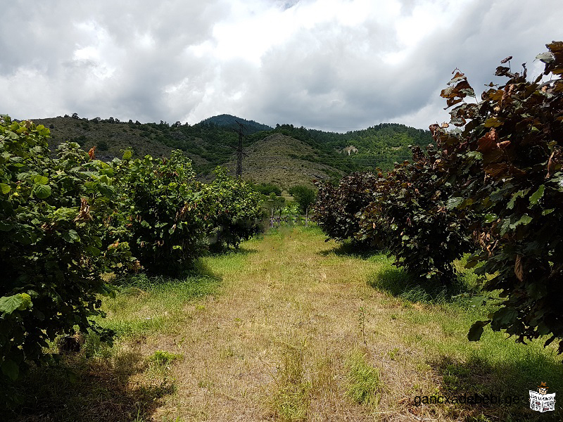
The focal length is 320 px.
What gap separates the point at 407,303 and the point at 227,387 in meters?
4.33

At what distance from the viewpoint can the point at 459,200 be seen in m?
2.73

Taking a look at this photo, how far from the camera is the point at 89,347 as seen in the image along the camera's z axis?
13.6ft

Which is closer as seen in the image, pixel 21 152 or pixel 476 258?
pixel 21 152

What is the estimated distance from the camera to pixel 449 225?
6309 millimetres

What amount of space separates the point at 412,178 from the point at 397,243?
151cm

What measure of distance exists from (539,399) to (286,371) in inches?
94.5

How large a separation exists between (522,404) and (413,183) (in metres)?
4.24

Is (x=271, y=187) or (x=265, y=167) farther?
(x=265, y=167)

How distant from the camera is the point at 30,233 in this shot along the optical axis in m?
2.23

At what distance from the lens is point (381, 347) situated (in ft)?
14.3

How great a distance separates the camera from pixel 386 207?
6.93m

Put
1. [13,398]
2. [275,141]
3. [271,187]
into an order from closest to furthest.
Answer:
[13,398]
[271,187]
[275,141]

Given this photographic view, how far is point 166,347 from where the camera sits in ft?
14.5

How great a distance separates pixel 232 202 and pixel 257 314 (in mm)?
8952

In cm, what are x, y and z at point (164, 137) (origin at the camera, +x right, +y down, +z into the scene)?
(-2330, -1462, 6362)

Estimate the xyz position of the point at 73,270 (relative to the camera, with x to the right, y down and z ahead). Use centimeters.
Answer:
(-176, 50, 271)

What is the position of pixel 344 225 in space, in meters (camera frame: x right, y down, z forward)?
(2.43, 0.56, 12.36)

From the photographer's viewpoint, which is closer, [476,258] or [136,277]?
[476,258]

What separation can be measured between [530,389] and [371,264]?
7078mm

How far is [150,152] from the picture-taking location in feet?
168

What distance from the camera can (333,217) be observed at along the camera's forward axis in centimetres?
1297

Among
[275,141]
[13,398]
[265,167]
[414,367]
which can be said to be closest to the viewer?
[13,398]
